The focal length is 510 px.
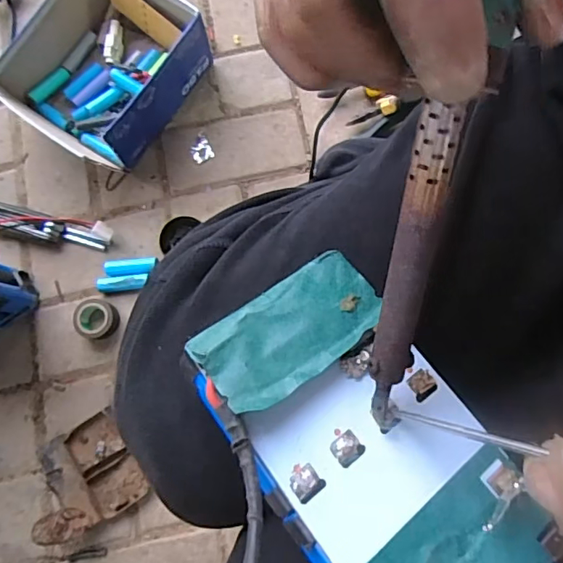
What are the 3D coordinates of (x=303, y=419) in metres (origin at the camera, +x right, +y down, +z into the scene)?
(0.008, 0.048, 0.181)

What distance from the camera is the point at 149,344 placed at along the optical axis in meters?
0.25

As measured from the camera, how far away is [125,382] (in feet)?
0.82

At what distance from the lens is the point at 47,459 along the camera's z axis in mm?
619

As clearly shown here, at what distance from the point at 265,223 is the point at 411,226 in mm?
154

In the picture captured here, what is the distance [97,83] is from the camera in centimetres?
70.0

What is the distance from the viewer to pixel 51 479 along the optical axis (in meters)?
0.61

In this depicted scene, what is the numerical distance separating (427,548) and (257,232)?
0.570 ft

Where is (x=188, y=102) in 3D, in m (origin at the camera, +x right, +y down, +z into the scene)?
(-0.131, -0.252, 0.708)

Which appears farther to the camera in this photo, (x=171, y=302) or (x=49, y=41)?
(x=49, y=41)

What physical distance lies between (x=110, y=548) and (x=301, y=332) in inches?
22.03

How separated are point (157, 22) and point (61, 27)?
0.13m

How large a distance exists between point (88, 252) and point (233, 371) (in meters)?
0.56

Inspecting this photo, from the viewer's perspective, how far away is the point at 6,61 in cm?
63.5

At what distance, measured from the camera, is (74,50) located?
712mm

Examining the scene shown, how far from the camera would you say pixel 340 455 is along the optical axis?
176 millimetres

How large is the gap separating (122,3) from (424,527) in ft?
2.44

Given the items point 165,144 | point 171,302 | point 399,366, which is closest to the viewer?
point 399,366

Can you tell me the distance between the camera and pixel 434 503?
173 millimetres

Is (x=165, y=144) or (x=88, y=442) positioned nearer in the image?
(x=88, y=442)

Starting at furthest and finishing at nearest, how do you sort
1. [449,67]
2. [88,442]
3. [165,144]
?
[165,144]
[88,442]
[449,67]

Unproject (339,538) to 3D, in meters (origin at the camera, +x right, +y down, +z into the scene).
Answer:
(0.019, 0.081, 0.166)

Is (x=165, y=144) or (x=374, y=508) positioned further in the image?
(x=165, y=144)
